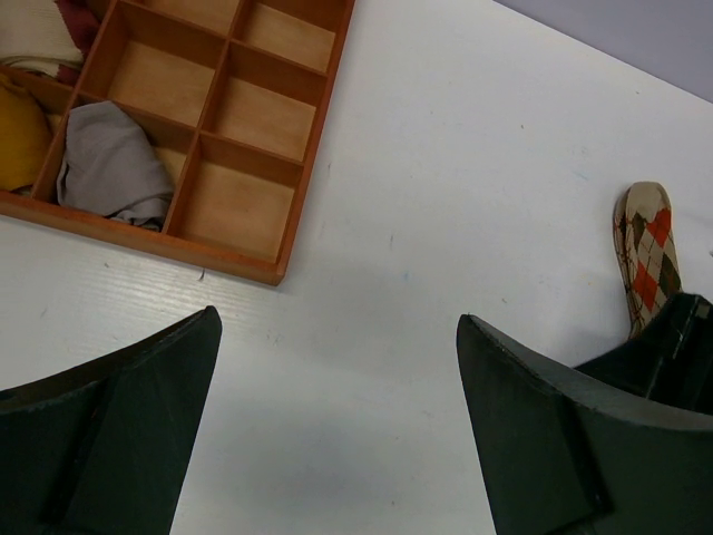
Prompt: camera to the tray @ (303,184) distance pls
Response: about 338mm

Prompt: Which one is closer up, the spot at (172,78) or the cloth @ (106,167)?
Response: the cloth @ (106,167)

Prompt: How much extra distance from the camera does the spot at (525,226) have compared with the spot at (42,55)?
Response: about 152mm

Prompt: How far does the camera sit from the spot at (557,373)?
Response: about 93mm

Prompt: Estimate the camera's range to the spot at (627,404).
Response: about 76mm

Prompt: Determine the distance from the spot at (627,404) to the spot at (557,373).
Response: about 18mm

